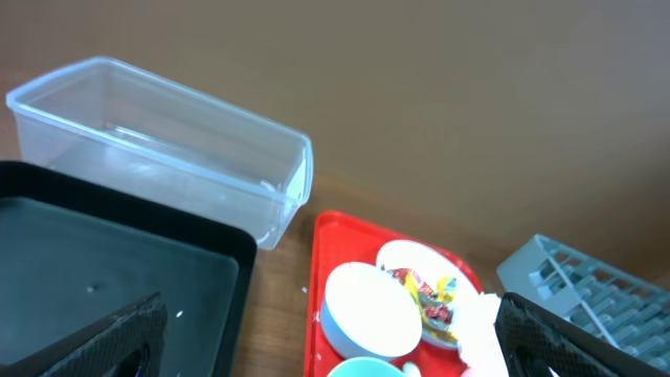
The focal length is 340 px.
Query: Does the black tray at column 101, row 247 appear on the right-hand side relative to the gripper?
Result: Nope
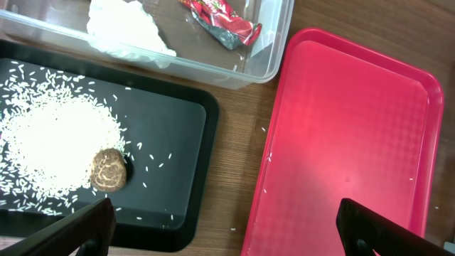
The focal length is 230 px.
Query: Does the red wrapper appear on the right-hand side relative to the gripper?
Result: Yep
